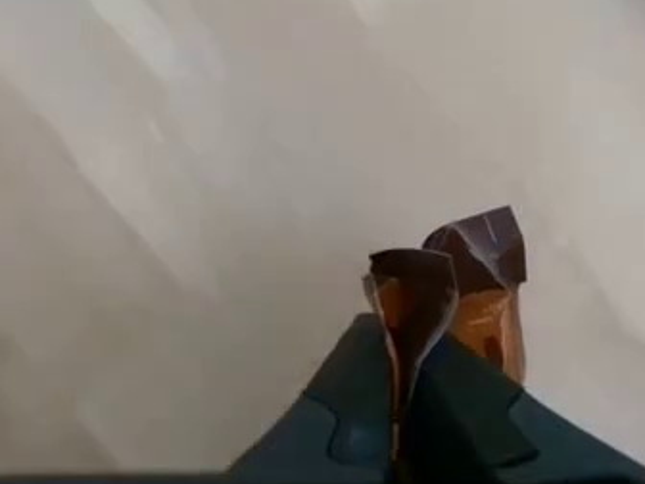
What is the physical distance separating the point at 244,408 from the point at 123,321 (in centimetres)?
4.3

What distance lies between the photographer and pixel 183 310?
179 mm

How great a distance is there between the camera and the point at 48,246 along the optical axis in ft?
0.580

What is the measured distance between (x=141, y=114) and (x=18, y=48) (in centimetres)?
3.9

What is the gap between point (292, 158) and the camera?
183 mm

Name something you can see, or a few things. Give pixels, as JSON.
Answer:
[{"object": "red-orange packet", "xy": [463, 289]}]

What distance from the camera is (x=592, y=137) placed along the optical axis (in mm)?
190

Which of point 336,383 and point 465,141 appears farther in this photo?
point 465,141

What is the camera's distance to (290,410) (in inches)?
2.79

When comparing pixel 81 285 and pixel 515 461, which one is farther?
pixel 81 285

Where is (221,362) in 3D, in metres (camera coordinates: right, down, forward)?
(-0.029, 0.035, 0.180)

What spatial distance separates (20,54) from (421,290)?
0.143 metres

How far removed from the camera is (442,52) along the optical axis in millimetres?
187

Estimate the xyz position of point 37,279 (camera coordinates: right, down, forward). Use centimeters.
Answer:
(-8.1, 1.1, 17.6)

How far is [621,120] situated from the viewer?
0.191 metres

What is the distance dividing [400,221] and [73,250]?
94mm

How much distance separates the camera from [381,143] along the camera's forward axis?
0.185 meters

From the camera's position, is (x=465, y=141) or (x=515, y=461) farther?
(x=465, y=141)
